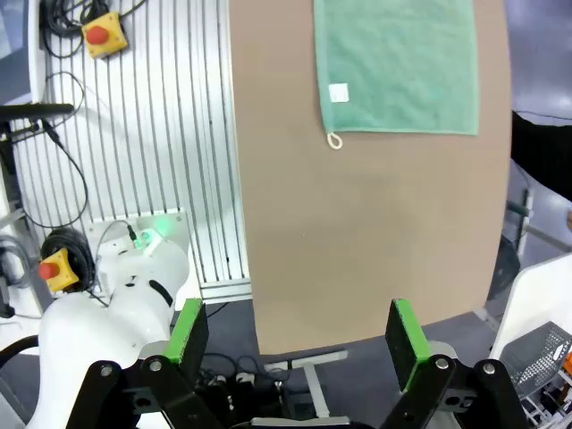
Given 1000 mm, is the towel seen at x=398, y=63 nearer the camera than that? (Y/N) Y
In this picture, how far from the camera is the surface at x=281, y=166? 538 mm
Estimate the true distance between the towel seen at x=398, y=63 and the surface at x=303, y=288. 459 mm
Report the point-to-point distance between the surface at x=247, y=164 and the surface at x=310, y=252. 199 mm
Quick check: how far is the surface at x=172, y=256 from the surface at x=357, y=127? 442 mm
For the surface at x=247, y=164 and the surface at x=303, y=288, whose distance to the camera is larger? the surface at x=303, y=288
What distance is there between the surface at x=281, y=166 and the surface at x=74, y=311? 383 mm
